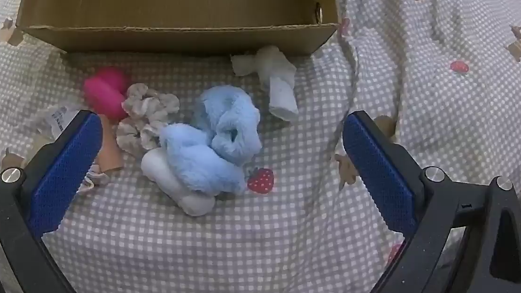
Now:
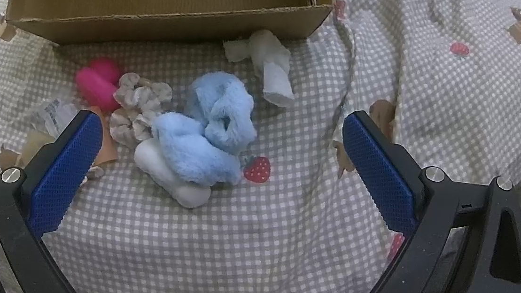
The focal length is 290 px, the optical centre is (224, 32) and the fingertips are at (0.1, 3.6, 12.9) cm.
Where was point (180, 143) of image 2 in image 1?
[187, 153]
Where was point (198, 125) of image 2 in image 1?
[205, 136]
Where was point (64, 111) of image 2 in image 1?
[71, 119]
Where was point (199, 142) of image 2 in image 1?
[206, 153]
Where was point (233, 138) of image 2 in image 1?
[240, 149]
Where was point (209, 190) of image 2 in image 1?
[213, 199]
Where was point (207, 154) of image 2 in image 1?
[214, 164]
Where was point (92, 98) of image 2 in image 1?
[99, 106]
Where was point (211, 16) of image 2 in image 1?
[220, 32]
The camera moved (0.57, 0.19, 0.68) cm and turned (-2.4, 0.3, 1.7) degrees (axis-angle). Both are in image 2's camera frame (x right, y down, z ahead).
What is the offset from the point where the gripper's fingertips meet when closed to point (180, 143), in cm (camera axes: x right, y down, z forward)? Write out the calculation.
In image 1: (187, 153)
Lens distortion: small
With the camera's turn undone = (187, 153) rotated by (2.4, -0.3, -1.7) degrees = (189, 140)
Disparity in x = 189 - 180 = 9 px, too small to triangulate
Depth ≈ 18.2 cm
Right of the camera ≈ -3.0 cm
Down from the camera ≈ 7.5 cm
From the fingertips = (right, down, depth) - fingertips = (-3.0, 7.5, 18.2) - (0.1, 3.6, 12.9) = (-3.1, 3.9, 5.3) cm
Between the fingers? no
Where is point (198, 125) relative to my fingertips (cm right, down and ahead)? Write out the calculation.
In image 1: (205, 136)
Lens distortion: small
With the camera's turn undone = (205, 136) rotated by (2.4, -0.3, -1.7) degrees = (207, 123)
Disparity in x = 207 - 198 = 9 px, too small to triangulate
Depth ≈ 19.9 cm
Right of the camera ≈ -1.9 cm
Down from the camera ≈ 6.7 cm
From the fingertips = (right, down, depth) - fingertips = (-1.9, 6.7, 19.9) - (0.1, 3.6, 12.9) = (-2.0, 3.1, 7.0) cm
Between the fingers? no
